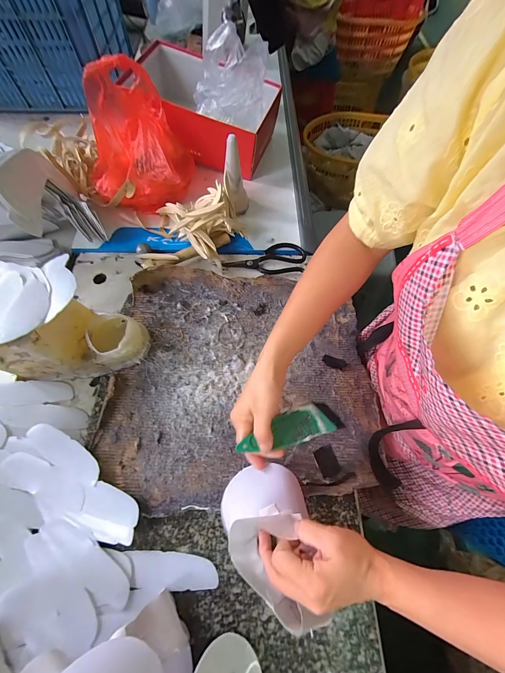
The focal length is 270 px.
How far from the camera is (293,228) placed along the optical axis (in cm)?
59.5

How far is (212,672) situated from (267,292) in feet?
1.579

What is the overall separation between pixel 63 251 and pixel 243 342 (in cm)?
44.6

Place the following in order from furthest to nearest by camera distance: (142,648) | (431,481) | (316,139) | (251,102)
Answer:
(316,139)
(251,102)
(431,481)
(142,648)

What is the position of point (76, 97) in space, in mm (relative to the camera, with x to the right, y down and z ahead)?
(-500, -679, 756)

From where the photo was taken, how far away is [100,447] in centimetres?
37.7

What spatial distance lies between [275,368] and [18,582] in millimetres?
400

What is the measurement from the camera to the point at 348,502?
368 millimetres

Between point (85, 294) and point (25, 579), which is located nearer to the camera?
point (25, 579)

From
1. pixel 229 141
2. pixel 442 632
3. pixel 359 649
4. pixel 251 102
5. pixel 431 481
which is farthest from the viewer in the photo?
pixel 251 102

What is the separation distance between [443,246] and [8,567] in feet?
1.878

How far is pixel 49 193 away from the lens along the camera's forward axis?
52.3 cm

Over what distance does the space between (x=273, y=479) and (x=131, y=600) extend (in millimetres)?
214

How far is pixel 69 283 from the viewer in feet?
1.175

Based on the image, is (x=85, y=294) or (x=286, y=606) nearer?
(x=286, y=606)

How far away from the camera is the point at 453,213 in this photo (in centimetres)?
18.9

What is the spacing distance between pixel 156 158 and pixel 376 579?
723 millimetres

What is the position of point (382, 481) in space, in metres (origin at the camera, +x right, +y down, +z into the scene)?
(0.177, 0.197, 0.362)

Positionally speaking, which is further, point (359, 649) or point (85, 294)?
point (85, 294)

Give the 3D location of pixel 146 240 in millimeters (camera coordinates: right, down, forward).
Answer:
(-222, -202, 559)

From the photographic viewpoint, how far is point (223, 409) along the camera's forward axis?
406mm

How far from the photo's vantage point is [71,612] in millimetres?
302

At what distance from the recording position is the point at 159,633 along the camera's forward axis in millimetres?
274
